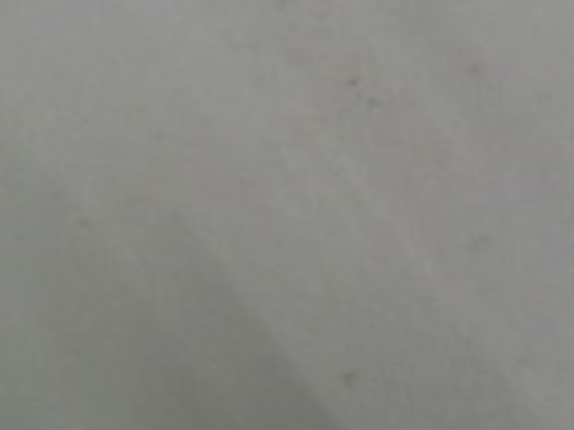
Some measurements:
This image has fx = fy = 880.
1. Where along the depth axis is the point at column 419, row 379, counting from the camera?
It's roughly 16.3 centimetres from the lens.
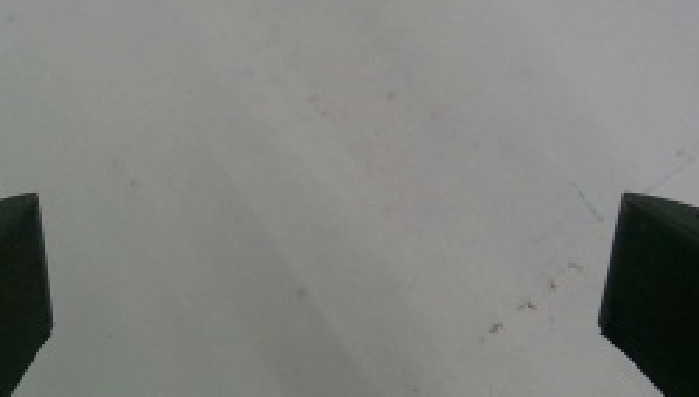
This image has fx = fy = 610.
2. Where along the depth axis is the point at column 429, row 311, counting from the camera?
It's roughly 18.3 centimetres from the lens.
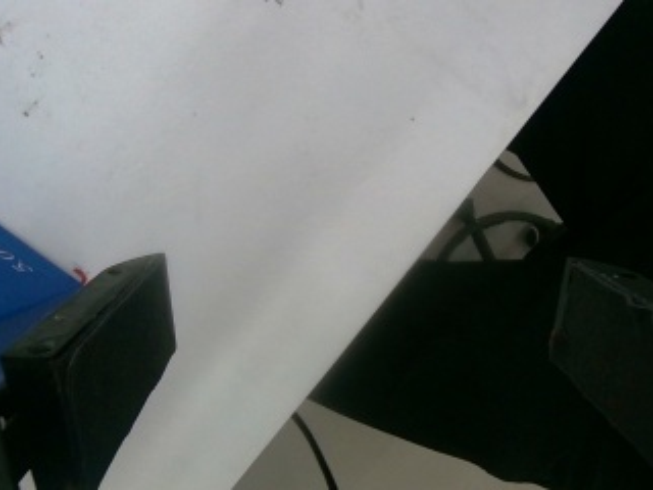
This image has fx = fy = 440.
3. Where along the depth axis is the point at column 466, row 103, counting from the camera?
It's roughly 25.9 centimetres from the lens.
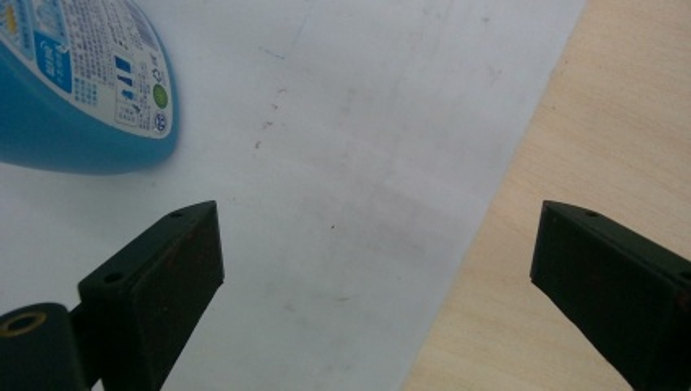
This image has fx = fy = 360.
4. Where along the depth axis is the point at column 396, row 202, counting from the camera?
It's roughly 17.6 centimetres from the lens.
